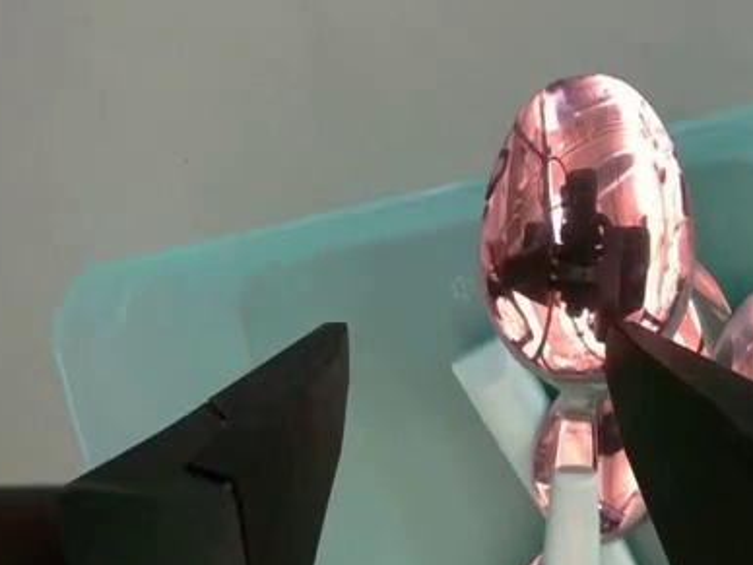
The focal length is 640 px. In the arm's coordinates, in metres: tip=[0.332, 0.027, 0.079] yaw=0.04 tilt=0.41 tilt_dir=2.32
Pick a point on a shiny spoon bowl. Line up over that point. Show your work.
Shiny spoon bowl: at (581, 222)
Where the gripper would land: (510, 340)
Gap right in the picture ≈ 0.013 m
Gap up in the picture ≈ 0.024 m
Picture right, in the arm's axes = (cos(yaw), sin(yaw)) = (cos(0.04), sin(0.04)) = (0.999, 0.040)
Picture up, in the arm's axes = (-sin(yaw), cos(yaw)) = (-0.040, 0.999)
Move = gap right × picture right + gap up × picture up = 0.013 × (0.999, 0.040) + 0.024 × (-0.040, 0.999) = (0.012, 0.024) m
Goal = tip + move = (0.332, 0.027) + (0.012, 0.024) = (0.344, 0.051) m
Length of the move = √(0.012² + 0.024²) = 0.027 m
Lined up already (within 0.02 m)? 0.027 ≥ 0.02, so no
